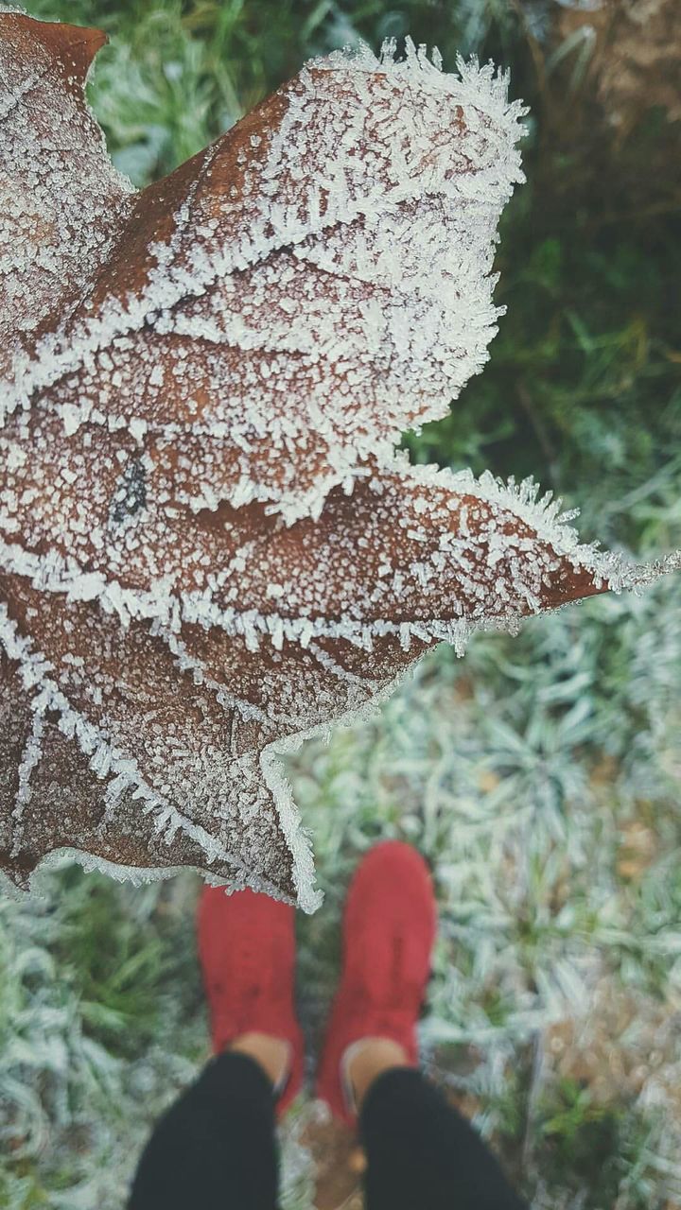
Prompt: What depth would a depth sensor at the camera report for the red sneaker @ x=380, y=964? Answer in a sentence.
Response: The red sneaker @ x=380, y=964 sits 90.4 cm from the camera.

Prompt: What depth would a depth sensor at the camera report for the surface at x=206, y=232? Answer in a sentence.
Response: The surface at x=206, y=232 sits 44.5 cm from the camera.

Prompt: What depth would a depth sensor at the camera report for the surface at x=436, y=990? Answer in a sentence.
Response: The surface at x=436, y=990 sits 90.8 cm from the camera.

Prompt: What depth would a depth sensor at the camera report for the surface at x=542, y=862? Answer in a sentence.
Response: The surface at x=542, y=862 sits 89.8 cm from the camera.

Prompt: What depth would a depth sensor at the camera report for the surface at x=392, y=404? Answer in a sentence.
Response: The surface at x=392, y=404 sits 44.1 cm from the camera.

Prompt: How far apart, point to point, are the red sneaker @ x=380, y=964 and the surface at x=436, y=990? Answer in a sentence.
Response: The distance from the red sneaker @ x=380, y=964 to the surface at x=436, y=990 is 5.5 cm.

